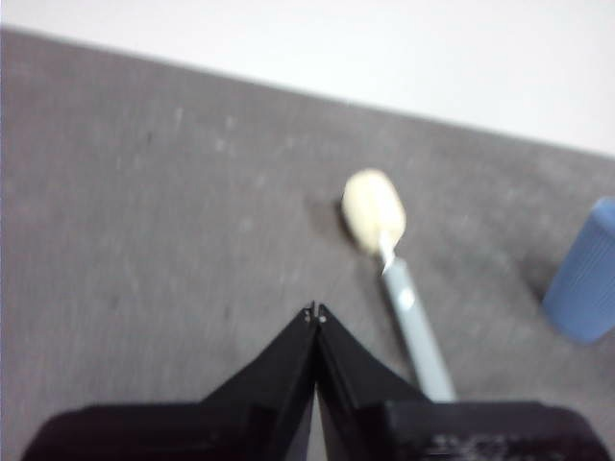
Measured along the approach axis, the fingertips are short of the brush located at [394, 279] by 21.3 centimetres.
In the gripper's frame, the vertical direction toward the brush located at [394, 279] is down.
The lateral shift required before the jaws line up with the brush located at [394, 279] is 6.7 centimetres to the right.
